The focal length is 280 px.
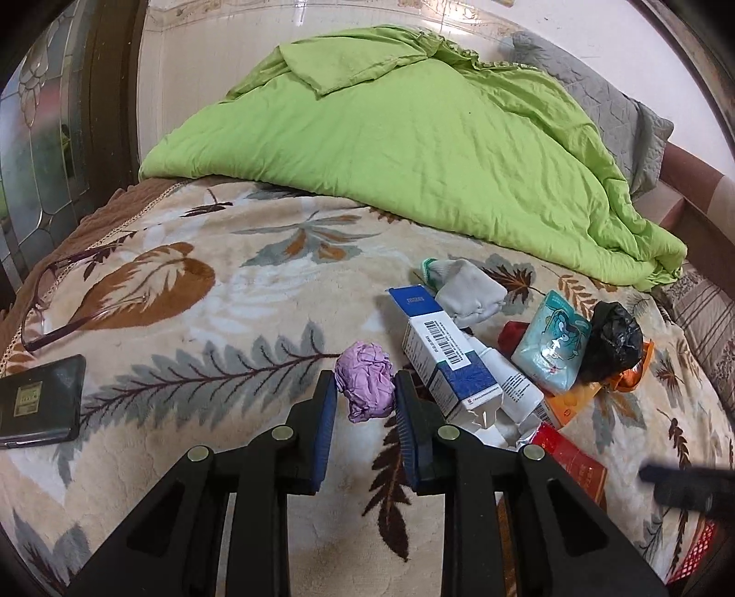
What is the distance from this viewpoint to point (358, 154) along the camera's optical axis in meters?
0.372

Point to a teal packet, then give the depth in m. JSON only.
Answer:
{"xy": [551, 349], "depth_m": 0.173}

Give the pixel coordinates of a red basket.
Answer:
[698,551]

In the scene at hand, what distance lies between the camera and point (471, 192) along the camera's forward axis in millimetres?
396

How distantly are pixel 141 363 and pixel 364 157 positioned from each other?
376 mm

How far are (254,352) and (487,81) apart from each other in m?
0.793

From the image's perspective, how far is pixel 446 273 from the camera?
22.2 centimetres

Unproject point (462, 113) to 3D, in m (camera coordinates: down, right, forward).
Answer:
(-0.355, 0.178, 0.411)

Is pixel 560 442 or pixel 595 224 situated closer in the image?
pixel 560 442

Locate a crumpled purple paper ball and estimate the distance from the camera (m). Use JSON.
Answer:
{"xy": [367, 395], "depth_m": 0.103}

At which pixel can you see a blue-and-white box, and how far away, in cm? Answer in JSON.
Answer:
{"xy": [441, 358], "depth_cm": 16.9}

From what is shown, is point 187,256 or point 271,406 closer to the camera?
point 271,406

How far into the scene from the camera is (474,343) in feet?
0.681

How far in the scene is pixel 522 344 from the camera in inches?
7.12

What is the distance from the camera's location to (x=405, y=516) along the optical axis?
0.386 ft

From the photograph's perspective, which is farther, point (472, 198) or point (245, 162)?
point (472, 198)

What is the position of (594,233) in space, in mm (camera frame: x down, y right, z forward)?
(-170, 531, 483)

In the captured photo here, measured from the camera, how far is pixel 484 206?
395mm

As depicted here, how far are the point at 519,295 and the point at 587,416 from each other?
173mm

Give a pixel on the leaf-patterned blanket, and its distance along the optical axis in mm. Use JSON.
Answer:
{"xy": [206, 368], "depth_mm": 166}

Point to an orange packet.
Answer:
(629, 372)

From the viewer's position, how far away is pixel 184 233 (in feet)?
0.870

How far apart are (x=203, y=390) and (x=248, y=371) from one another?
3.4cm
